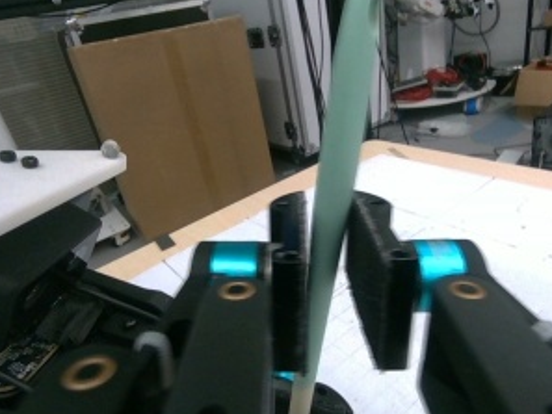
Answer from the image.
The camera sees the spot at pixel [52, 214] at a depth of 11.7 centimeters.
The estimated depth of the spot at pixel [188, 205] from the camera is 191.7 centimeters.
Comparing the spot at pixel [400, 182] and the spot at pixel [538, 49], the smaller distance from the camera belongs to the spot at pixel [400, 182].
